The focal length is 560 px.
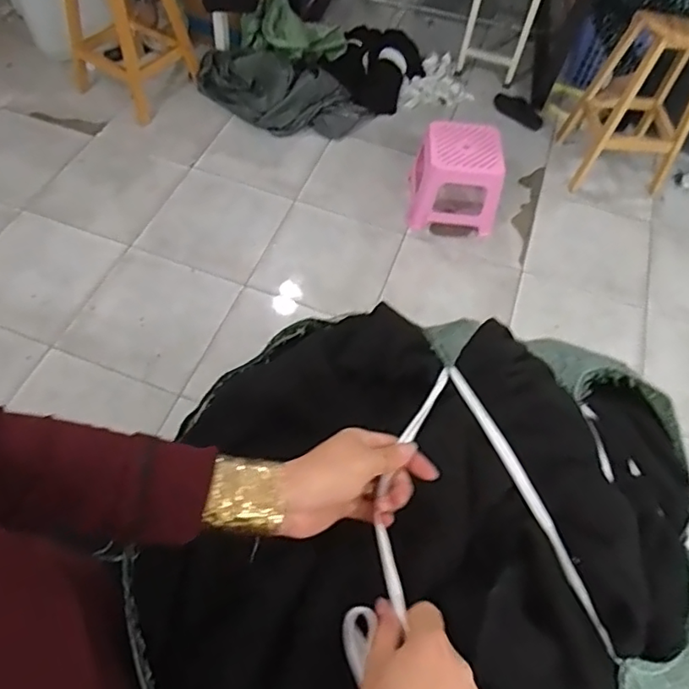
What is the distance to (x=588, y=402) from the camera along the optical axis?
0.56 meters

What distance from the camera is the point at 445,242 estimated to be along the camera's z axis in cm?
185.7

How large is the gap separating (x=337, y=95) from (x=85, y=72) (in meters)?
1.00

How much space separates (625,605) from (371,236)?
1.52 m

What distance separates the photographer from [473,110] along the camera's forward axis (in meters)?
2.16

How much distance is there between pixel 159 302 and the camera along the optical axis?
1654mm

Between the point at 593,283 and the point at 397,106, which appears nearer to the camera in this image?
the point at 593,283

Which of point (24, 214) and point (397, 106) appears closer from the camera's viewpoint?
point (24, 214)

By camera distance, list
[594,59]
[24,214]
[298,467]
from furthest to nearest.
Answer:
[594,59] → [24,214] → [298,467]

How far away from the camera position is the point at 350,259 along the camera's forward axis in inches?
71.39

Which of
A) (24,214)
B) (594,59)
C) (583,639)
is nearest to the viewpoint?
(583,639)

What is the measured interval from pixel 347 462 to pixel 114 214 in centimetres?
169.0

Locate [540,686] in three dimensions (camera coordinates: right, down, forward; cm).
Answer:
(14.0, 24.3, 42.7)

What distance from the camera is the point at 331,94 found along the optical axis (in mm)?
2020

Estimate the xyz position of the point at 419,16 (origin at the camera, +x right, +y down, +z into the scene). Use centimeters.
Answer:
(34.4, -150.2, 246.4)

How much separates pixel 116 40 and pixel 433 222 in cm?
141.8

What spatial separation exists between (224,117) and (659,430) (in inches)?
76.68

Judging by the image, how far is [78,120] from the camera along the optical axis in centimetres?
207.1

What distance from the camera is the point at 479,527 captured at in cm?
46.4

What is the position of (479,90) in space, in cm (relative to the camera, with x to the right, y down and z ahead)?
(55.3, -104.2, 223.4)

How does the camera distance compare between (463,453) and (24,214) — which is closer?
(463,453)

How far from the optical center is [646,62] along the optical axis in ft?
5.23

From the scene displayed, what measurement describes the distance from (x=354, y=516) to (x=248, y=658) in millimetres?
120
